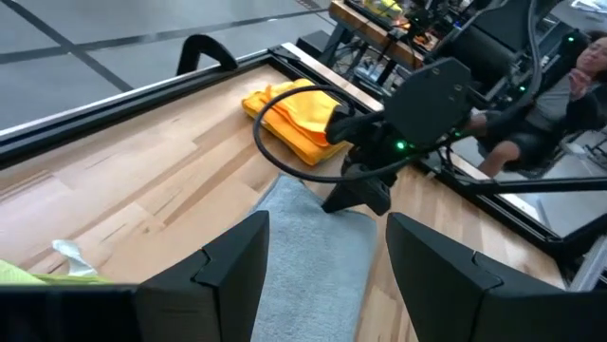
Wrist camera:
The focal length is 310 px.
pixel column 400, row 254 camera range	9 cm
foreground pick, pixel column 387, row 49 vs pixel column 176, row 87	pixel column 176, row 87
closer to camera (pixel column 57, row 78 vs pixel column 161, row 294)	pixel column 161, row 294
viewer distance to pixel column 473, row 256	7 cm
pixel column 88, row 238 depth value	26 cm
range pixel column 176, row 87 to pixel column 57, row 78	158 cm
